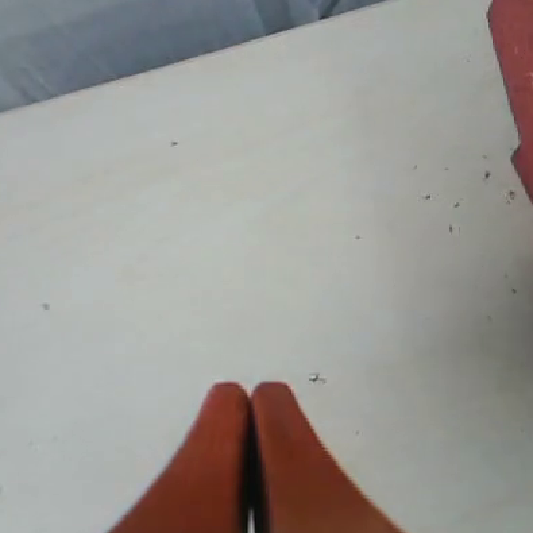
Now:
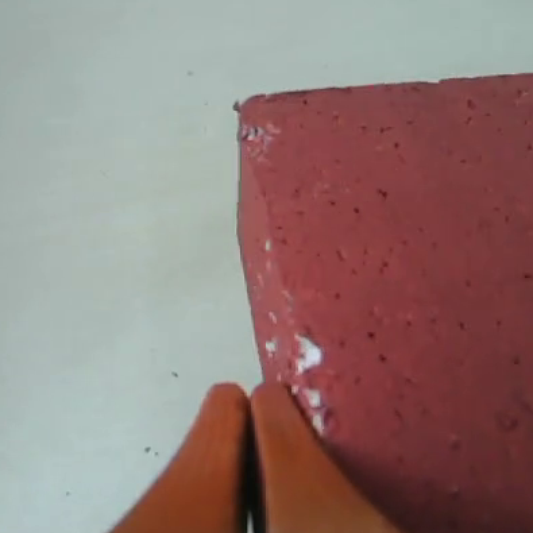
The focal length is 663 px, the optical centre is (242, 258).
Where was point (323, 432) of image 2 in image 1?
moved
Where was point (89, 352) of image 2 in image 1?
out of view
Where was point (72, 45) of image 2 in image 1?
out of view
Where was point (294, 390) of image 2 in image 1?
moved
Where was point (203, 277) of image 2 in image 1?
out of view
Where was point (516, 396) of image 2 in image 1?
out of view
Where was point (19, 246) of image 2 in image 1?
out of view
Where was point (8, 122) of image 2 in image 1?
out of view
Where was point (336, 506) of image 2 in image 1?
on the gripper
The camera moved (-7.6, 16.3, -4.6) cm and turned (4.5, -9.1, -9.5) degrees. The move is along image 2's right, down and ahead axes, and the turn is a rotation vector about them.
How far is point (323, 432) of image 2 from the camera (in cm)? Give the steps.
Same point in image 1: it moved, so can't triangulate
Estimated depth ≈ 9.7 cm
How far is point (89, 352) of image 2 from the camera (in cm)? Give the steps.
Same point in image 1: out of view, so can't triangulate
Estimated depth ≈ 25.6 cm
